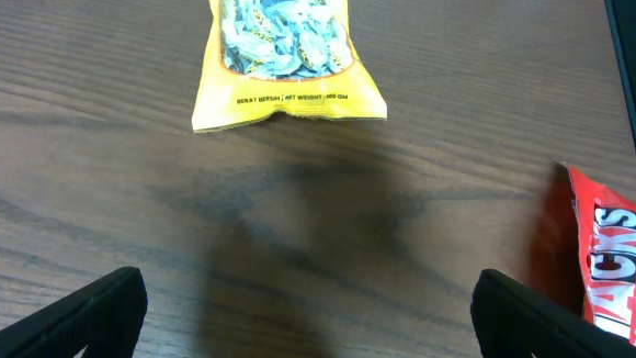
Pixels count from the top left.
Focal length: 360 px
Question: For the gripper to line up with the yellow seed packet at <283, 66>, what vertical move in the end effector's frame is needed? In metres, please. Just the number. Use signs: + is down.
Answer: -0.031

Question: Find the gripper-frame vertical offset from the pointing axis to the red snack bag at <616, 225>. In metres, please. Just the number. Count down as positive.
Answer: 0.042

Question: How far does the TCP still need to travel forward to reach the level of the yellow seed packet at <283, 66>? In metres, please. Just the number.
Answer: 0.136

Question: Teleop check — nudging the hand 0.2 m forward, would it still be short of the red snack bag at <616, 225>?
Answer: no

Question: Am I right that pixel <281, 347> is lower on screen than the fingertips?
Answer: yes

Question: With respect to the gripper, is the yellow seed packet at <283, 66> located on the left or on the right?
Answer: left

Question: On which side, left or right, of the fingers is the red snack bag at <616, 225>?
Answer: right

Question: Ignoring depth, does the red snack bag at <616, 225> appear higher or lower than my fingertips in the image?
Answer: higher

